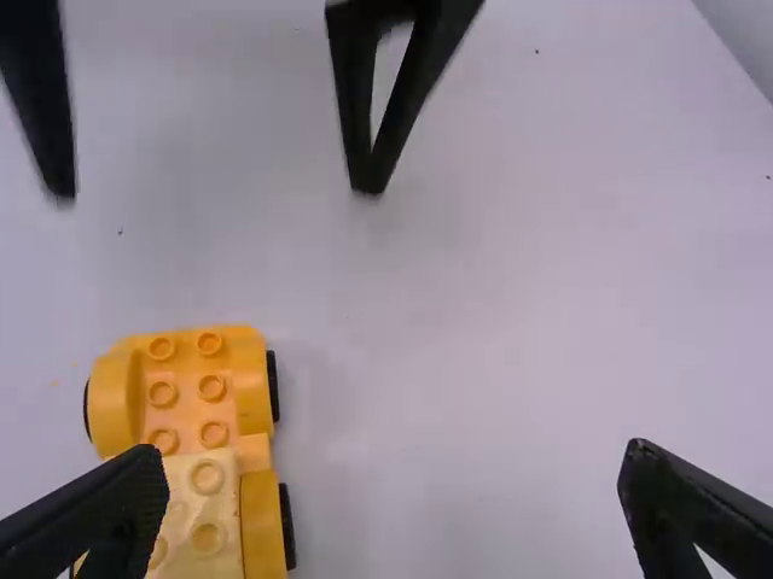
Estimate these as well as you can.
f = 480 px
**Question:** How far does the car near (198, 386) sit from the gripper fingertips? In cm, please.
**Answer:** Looks like 9 centimeters.

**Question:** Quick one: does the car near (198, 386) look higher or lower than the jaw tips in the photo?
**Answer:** In the photo, the car near (198, 386) appears higher than the jaw tips.

